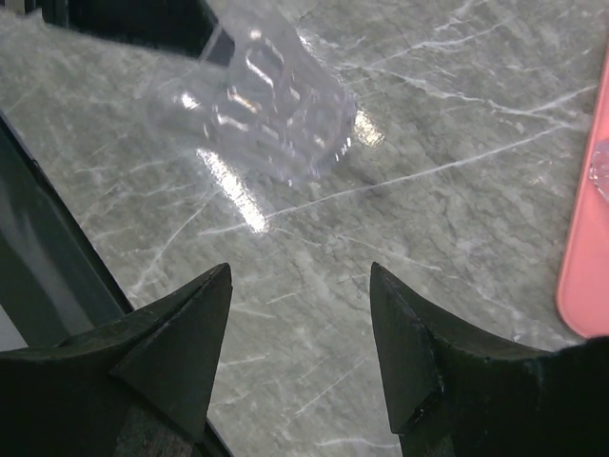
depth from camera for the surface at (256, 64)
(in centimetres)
It's about 34.4 centimetres away.
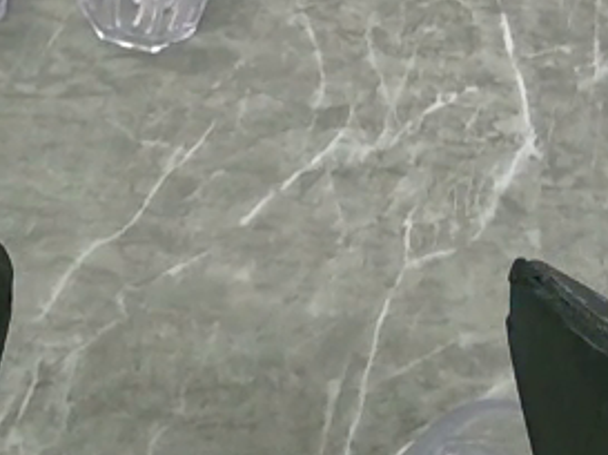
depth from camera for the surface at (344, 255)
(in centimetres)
It's about 42.5 centimetres away.
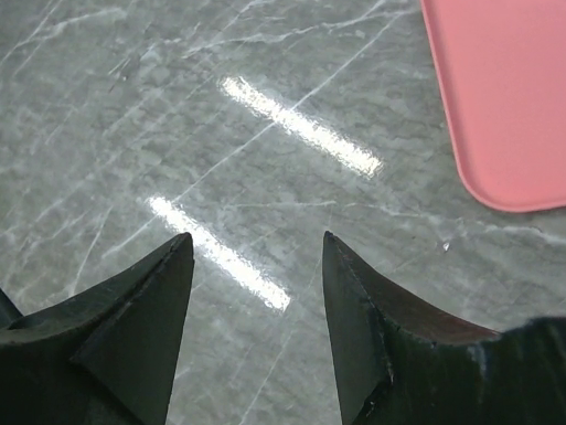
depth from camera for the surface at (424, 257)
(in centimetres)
It's about 30.3 centimetres away.
